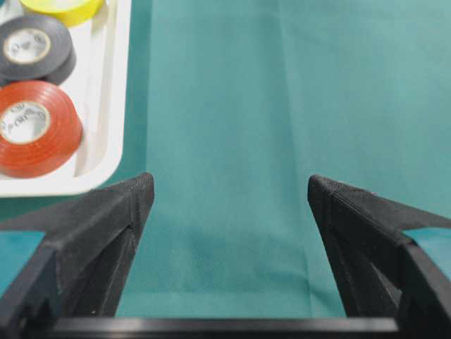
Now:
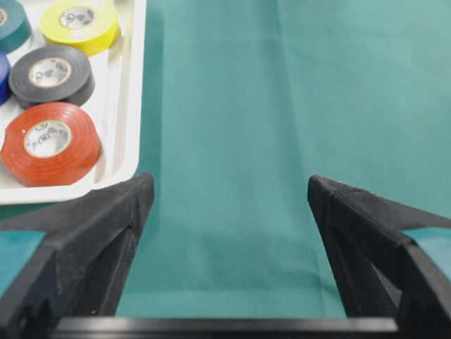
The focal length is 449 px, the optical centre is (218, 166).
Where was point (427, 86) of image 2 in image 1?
[429, 74]
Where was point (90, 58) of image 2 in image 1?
[71, 29]
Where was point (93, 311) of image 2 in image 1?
on the gripper
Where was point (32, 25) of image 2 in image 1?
out of view
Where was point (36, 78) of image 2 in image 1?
[13, 51]
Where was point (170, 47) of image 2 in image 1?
[158, 19]
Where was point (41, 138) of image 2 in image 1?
[17, 120]
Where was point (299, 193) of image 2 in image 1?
[291, 189]
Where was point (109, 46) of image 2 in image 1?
[92, 16]
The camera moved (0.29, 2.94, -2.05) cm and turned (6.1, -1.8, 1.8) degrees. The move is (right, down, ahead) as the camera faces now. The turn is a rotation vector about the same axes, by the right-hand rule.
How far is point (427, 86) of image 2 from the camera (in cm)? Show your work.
Match in image 1: (429, 74)
Lens distortion: small
Corrected for the turn = (429, 74) rotated by (-6.1, 1.8, -1.8) degrees = (440, 115)
Shift in y = 115 − 86 = 29 px
Pixels from centre = 115 − 166 = -51 px
Depth = (focal length × move down − pixels from centre × move ahead) / shift = (449 × 2.94 − (-51) × (-2.05)) / 29 = (1320.06 − 104.55) / 29 = 1215.51 / 29 = 41.9 cm
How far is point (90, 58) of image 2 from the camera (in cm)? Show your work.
Match in image 1: (71, 29)
Lens distortion: small
Corrected for the turn = (71, 29) rotated by (-6.1, 1.8, -1.8) degrees = (87, 85)
Shift in y = 85 − 58 = 27 px
Pixels from centre = 85 − 166 = -81 px
Depth = (focal length × move down − pixels from centre × move ahead) / shift = (449 × 2.94 − (-81) × (-2.05)) / 27 = (1320.06 − 166.05) / 27 = 1154.01 / 27 = 42.7 cm
